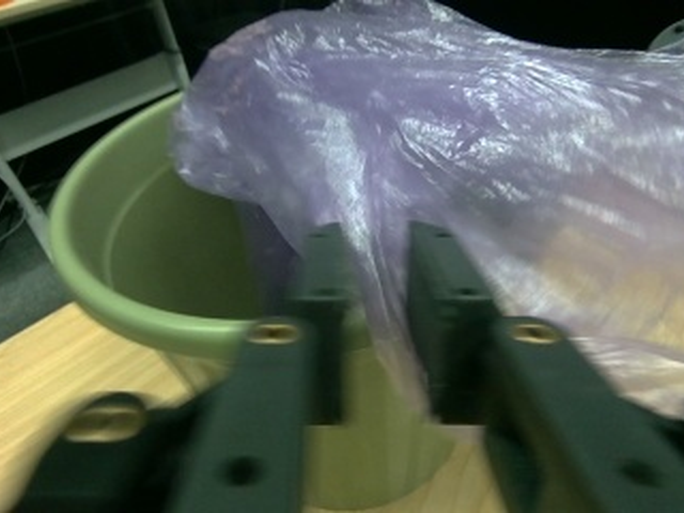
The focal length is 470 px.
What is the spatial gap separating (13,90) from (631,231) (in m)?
2.063

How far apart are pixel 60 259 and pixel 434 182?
0.441 ft

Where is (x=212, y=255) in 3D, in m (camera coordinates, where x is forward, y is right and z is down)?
(0.290, -0.081, -0.001)

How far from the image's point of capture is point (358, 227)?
4.09 inches

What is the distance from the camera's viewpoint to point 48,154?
184.7 centimetres

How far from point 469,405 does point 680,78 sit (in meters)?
0.114

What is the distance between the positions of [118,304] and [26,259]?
175.0cm

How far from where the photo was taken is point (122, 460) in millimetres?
53

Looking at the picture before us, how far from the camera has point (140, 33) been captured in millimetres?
1878

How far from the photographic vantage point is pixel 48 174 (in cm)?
187.4

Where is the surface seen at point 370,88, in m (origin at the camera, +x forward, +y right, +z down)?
(0.141, 0.009, -0.051)

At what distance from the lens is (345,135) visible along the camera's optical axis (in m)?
0.127

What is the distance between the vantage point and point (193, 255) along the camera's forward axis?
0.278 metres

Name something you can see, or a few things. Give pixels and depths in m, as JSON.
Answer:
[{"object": "purple bag", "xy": [529, 169], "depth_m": 0.117}]

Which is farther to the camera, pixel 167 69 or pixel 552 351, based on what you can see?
pixel 167 69

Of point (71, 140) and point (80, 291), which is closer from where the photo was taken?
point (80, 291)

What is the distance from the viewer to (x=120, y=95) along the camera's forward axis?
5.926ft

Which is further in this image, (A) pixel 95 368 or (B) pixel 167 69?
(B) pixel 167 69
